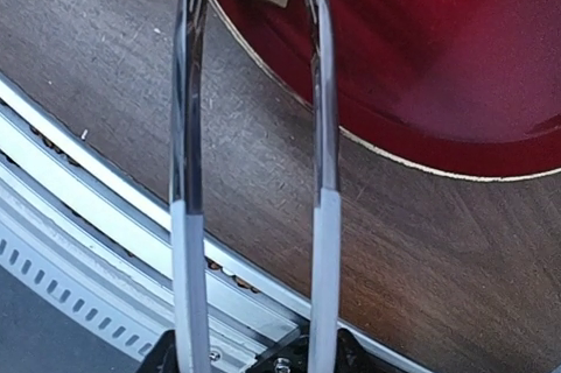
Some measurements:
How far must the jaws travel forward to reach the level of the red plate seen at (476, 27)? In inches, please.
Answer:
Looks like 4.0 inches.
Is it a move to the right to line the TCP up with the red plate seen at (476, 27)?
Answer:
yes
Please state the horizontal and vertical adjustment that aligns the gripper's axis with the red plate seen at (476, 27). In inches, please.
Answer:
The gripper should go 4.0 inches right and 2.7 inches up.
